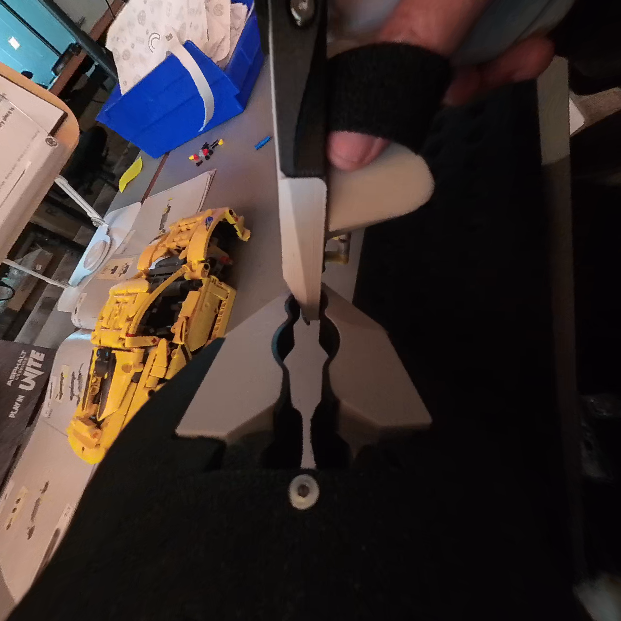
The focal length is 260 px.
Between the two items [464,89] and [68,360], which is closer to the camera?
[464,89]

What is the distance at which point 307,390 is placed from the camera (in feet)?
0.612

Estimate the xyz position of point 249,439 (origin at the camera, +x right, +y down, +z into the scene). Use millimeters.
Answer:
(-15, 32, 65)

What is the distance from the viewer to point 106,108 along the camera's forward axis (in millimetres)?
451

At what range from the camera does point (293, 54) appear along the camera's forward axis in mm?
66

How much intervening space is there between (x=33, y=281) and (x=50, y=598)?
4.292 metres

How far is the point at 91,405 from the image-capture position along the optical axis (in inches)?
8.76

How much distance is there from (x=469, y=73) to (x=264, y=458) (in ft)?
0.739

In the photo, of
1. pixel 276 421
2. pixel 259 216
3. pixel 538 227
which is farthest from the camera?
pixel 259 216

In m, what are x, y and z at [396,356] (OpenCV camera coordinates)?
(0.029, 0.015, 0.087)

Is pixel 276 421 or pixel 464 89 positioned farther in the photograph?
pixel 464 89

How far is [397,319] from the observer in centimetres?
15.0

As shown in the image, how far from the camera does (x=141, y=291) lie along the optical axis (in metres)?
0.220

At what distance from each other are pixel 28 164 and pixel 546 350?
0.570 meters

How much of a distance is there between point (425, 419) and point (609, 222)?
0.165 meters

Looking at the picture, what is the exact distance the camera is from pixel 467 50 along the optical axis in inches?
3.75

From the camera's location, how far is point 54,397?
353mm

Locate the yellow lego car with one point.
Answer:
(157, 322)
